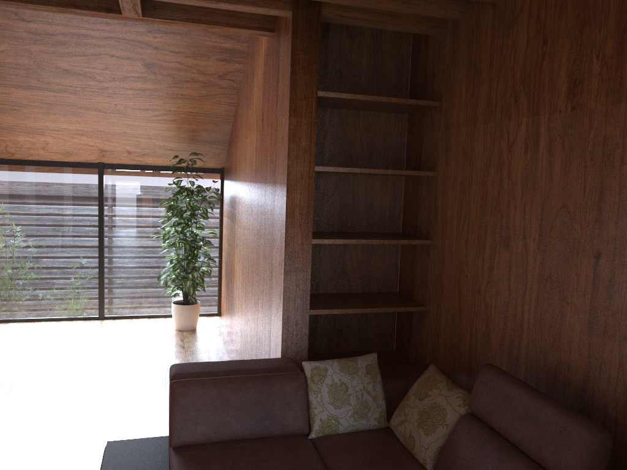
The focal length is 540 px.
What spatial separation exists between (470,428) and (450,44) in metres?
1.91

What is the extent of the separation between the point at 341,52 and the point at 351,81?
0.18 m

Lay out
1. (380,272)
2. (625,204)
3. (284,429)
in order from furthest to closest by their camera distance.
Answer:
(380,272) → (284,429) → (625,204)

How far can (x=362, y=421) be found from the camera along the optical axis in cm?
250

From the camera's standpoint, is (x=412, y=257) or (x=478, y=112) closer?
(x=478, y=112)

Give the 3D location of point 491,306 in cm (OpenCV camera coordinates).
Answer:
(77, 31, 248)

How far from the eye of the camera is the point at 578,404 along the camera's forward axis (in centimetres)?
196

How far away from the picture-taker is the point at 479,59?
259cm

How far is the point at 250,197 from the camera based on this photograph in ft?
12.8

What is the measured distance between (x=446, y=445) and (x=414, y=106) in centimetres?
175

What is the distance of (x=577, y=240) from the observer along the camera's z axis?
1972 millimetres

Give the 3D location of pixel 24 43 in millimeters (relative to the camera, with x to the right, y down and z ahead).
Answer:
(-2107, -1374, 3835)

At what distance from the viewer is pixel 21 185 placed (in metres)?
5.12

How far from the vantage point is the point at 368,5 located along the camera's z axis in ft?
8.35

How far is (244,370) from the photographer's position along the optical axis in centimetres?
257

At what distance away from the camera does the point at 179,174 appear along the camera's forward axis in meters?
5.51

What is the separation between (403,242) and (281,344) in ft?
2.82

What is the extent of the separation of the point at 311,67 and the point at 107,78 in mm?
2245

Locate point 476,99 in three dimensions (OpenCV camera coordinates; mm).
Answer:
(741, -669, 2617)

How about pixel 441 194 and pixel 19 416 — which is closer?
pixel 441 194

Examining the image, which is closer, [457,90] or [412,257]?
[457,90]

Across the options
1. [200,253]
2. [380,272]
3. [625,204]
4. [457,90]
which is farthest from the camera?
[200,253]

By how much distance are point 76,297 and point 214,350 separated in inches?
68.6
